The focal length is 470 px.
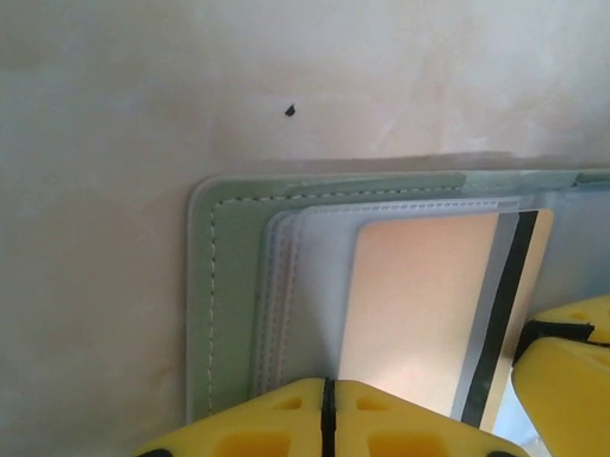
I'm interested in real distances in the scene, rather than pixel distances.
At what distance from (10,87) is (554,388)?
11.5cm

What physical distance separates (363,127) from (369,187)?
0.036 ft

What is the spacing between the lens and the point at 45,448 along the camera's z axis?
3.01 inches

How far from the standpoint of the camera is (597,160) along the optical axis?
129 millimetres

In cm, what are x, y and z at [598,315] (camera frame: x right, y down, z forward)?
(7.9, 2.3, 12.1)

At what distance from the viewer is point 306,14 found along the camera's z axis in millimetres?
70

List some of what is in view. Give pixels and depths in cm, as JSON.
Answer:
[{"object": "wallet", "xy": [232, 300], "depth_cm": 8.0}, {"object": "tan card", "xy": [417, 312], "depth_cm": 10.3}]

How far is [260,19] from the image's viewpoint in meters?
0.07

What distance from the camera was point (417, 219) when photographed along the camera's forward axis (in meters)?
0.10

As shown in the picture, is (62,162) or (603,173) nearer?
(62,162)

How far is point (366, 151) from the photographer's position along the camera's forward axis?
0.282 feet

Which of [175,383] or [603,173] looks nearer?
[175,383]

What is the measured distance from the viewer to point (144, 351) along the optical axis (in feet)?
0.26

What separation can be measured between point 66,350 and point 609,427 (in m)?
0.10

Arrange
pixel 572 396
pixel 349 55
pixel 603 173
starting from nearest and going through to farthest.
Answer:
pixel 349 55, pixel 572 396, pixel 603 173

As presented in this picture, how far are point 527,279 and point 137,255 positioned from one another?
0.10 m

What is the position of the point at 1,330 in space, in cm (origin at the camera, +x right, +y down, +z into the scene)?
(-4.2, 1.4, 6.6)

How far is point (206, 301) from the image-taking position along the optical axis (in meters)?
0.08
